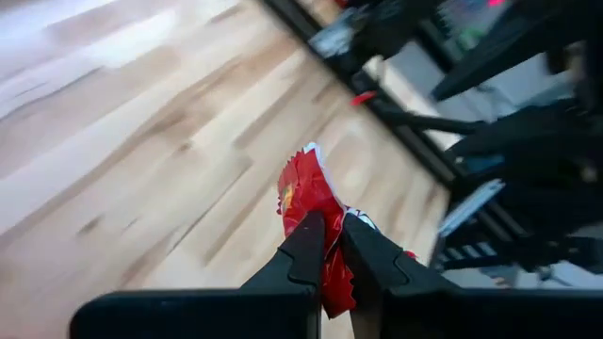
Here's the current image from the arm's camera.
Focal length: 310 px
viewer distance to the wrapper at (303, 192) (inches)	4.4
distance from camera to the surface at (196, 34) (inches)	19.3
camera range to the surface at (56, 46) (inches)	14.9
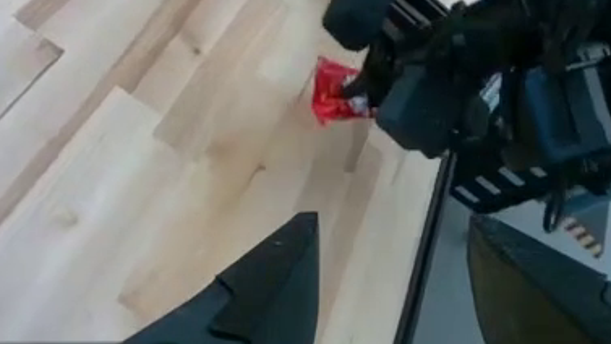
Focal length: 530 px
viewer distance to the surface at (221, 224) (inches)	17.1
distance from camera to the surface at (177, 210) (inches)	16.6
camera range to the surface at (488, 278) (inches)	3.6
